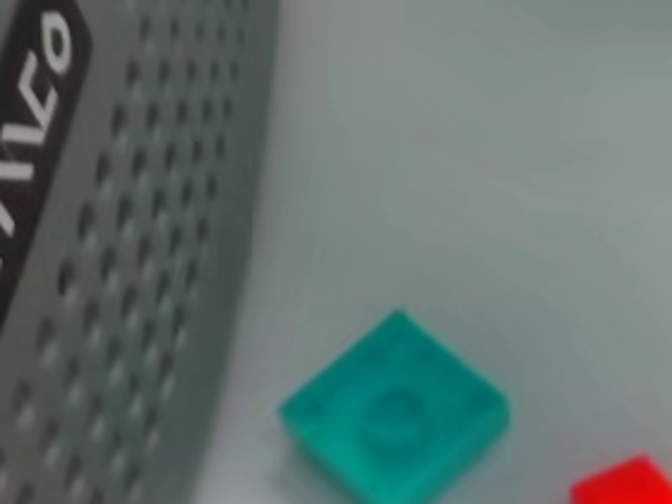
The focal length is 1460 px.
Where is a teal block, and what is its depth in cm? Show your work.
Pixel: (397, 414)
Opposite edges: (326, 486), (457, 356)
Span in pixels = √((457 − 326)² + (486 − 356)²) = 185 px
Real span ≈ 3.4 cm
Distance = focal length × real span / span in pixels = 1460 × 3.4 / 185 = 26.8 cm
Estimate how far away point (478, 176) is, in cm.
31.8
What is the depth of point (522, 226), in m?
0.31
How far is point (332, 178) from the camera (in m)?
0.32
